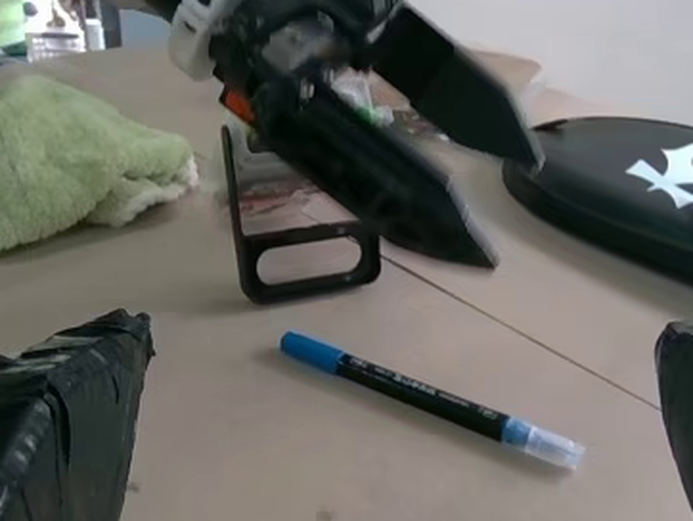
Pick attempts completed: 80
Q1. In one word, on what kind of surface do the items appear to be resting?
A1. Table

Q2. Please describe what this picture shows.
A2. A pen with a blue cap lies on a light brown surface beneath a black robotic gripper, with a black frame-like object, a green cloth and a rounded black object bearing a white emblem nearby.

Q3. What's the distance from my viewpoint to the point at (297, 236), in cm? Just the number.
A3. 36.1

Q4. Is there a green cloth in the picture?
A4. Yes, there is.

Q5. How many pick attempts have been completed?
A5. A total of 80 pick attempts have been completed.

